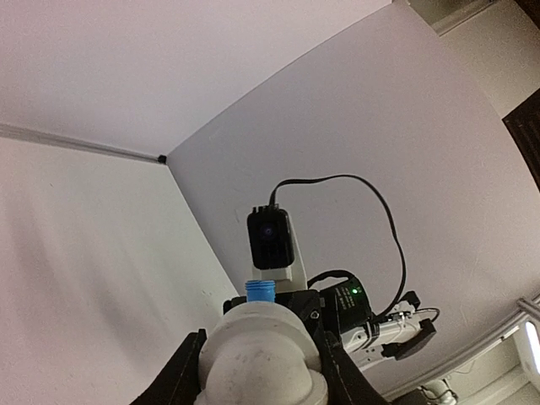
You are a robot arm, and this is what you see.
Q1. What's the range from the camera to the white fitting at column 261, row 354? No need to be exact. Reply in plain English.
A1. The z-distance from the camera to the white fitting at column 261, row 354 is 7 cm.

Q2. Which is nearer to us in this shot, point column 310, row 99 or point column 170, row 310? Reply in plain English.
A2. When point column 310, row 99 and point column 170, row 310 are compared by distance to the camera, the closer is point column 170, row 310.

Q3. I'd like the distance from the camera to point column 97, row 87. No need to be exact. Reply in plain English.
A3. Judging by eye, point column 97, row 87 is 49 cm from the camera.

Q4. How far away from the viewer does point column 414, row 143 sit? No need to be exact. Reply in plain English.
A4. Point column 414, row 143 is at a depth of 72 cm.

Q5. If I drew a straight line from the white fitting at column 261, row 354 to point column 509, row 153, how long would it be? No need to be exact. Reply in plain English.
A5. The white fitting at column 261, row 354 and point column 509, row 153 sit about 93 cm from each other.

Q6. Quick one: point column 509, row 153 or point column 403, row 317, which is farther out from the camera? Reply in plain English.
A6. Between point column 403, row 317 and point column 509, row 153, the greater distance from the camera belongs to point column 509, row 153.

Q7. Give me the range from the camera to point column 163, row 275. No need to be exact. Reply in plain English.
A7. The scene depth at point column 163, row 275 is 59 cm.

